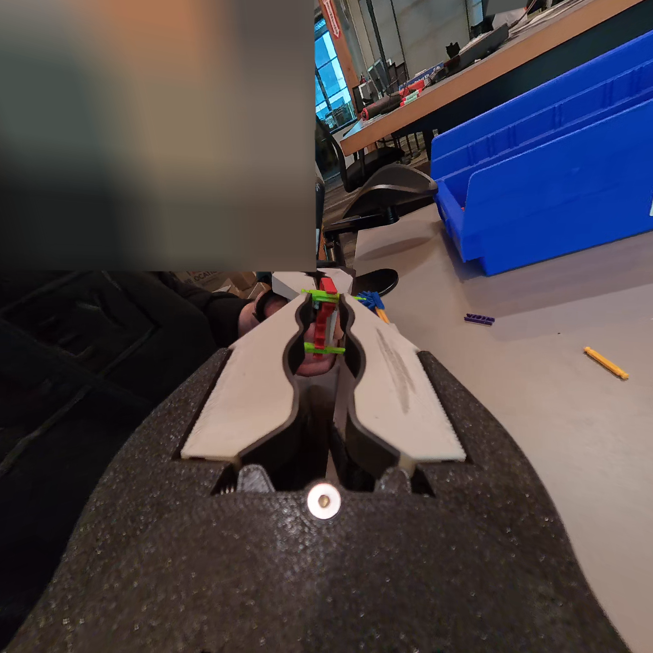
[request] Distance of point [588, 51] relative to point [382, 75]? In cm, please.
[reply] Somewhere around 379 centimeters.
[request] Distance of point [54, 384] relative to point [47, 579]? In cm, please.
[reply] Somewhere around 10 centimeters.
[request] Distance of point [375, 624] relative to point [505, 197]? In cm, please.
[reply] Somewhere around 26 centimeters.
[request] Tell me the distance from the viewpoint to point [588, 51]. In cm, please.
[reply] Somewhere near 46 centimeters.
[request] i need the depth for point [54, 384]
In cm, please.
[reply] Approximately 16 centimeters.
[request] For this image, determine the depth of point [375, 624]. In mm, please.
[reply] Point [375, 624] sits about 38 millimeters away.
